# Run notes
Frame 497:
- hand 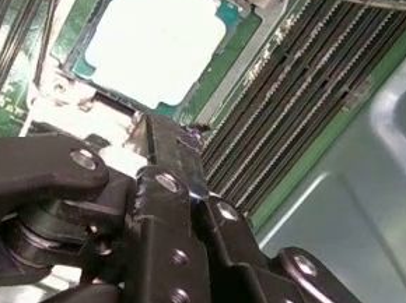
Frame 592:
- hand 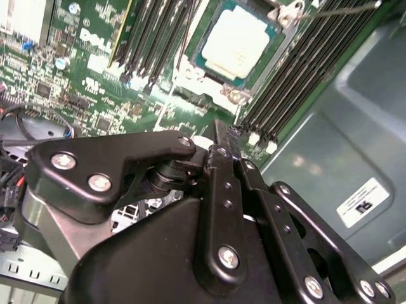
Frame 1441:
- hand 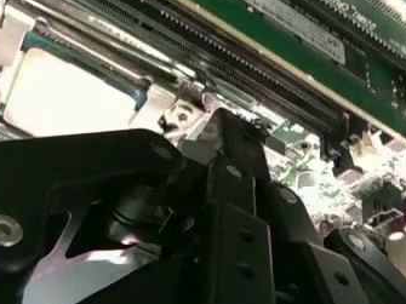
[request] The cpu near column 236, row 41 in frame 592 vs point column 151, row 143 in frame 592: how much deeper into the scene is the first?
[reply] Taking point column 151, row 143 in frame 592 as the reference, the cpu near column 236, row 41 in frame 592 is farther away by 95 millimetres.
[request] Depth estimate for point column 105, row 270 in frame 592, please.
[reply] Point column 105, row 270 in frame 592 is at a depth of 52 millimetres.
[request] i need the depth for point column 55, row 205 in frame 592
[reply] Relative to the camera, point column 55, row 205 in frame 592 sits at a depth of 66 millimetres.
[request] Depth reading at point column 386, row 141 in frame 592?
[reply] As far as I can tell, point column 386, row 141 in frame 592 is 150 millimetres from the camera.
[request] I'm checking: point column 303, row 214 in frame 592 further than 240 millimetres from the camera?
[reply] no
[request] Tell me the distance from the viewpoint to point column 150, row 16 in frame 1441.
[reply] In camera coordinates, point column 150, row 16 in frame 1441 has a depth of 139 millimetres.
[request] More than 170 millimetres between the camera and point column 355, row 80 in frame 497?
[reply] yes
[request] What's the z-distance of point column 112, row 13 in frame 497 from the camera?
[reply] Point column 112, row 13 in frame 497 sits 201 millimetres from the camera.
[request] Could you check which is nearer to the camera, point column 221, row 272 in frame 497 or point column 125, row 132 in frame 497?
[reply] Of point column 125, row 132 in frame 497 and point column 221, row 272 in frame 497, the one nearer the lens is point column 221, row 272 in frame 497.
